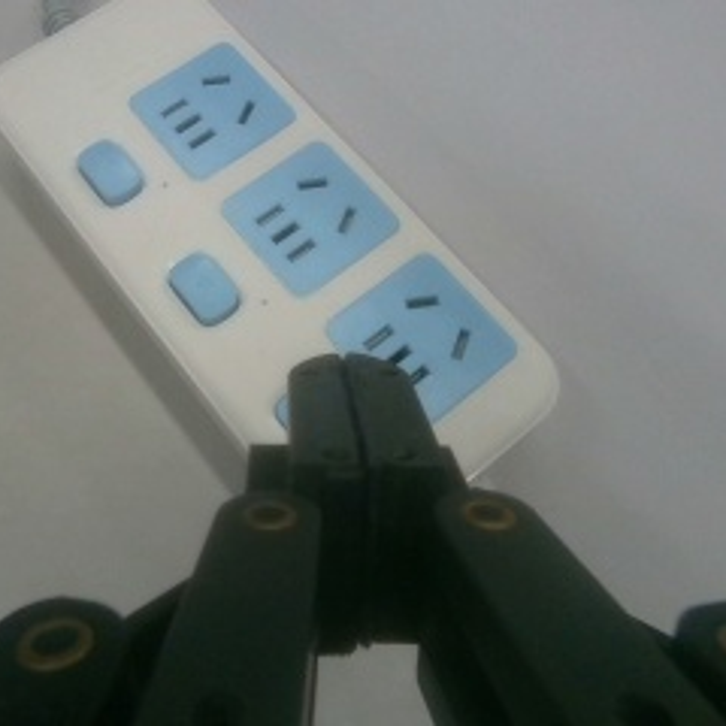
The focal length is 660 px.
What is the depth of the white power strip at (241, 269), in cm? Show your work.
Actual span ≈ 6.9 cm
Edge pixels: (165, 343), (357, 159)
Apparent span = √((357 - 165)² + (343 - 159)²) = 266 px
Depth = focal length × actual span / apparent span = 660 × 6.9 / 266 = 17.1 cm
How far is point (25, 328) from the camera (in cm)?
18.8
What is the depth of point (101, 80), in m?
0.180
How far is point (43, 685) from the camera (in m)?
0.052
